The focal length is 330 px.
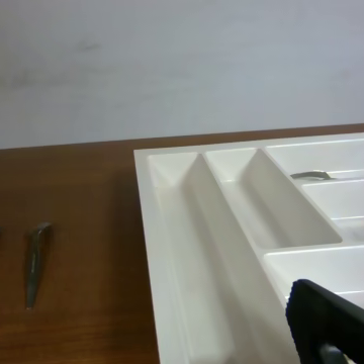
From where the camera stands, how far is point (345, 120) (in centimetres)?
67.6

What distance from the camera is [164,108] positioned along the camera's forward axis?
596mm

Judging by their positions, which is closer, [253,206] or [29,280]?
[29,280]

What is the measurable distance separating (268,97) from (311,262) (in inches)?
15.78

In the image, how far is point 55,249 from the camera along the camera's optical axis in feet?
1.14

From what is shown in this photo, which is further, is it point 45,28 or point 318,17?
point 318,17

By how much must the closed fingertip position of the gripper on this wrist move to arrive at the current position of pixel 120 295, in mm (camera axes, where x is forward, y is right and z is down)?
(205, -43, 72)

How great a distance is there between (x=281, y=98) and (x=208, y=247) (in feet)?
1.23

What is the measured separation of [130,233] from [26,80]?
34.2cm

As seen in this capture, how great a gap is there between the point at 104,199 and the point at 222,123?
298 millimetres

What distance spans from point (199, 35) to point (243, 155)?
228 mm

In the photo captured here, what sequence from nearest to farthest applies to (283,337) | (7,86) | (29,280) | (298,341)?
(298,341) < (283,337) < (29,280) < (7,86)

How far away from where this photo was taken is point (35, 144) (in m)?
0.58

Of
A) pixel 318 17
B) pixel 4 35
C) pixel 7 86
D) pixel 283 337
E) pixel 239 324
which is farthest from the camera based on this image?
pixel 318 17

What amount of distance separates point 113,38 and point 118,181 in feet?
0.78

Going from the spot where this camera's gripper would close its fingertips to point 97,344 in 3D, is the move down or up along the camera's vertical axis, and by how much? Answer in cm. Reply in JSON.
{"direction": "down", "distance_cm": 9.7}

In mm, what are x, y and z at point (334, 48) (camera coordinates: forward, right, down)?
(605, 259, -231)

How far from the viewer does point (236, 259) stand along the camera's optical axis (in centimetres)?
32.4

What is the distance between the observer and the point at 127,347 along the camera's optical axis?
256mm

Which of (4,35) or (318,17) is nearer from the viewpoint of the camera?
(4,35)

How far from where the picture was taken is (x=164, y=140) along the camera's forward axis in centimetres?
61.2

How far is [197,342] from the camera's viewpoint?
0.27 m

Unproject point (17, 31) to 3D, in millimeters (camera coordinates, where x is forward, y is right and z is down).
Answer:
(491, -262, -241)

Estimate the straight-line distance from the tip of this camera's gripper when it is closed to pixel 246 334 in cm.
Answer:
21.5

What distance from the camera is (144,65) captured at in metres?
0.56

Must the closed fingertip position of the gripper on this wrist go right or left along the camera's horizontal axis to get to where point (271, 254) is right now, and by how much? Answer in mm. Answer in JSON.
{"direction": "right", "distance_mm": 87}

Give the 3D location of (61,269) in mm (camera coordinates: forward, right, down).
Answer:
(324, -124, 90)
